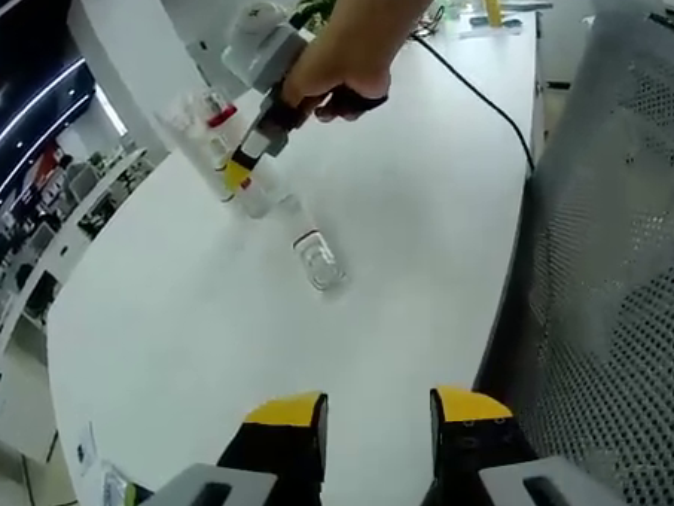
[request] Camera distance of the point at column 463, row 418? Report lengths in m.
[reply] 0.084 meters
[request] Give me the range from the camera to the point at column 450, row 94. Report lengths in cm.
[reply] 41.7 centimeters
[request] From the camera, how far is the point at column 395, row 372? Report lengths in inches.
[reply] 7.3 inches
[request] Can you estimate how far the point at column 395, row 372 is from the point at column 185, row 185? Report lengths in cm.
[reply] 63.6 centimeters
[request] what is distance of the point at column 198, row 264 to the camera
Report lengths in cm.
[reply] 38.0 centimeters
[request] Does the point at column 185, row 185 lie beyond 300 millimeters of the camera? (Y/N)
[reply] Y
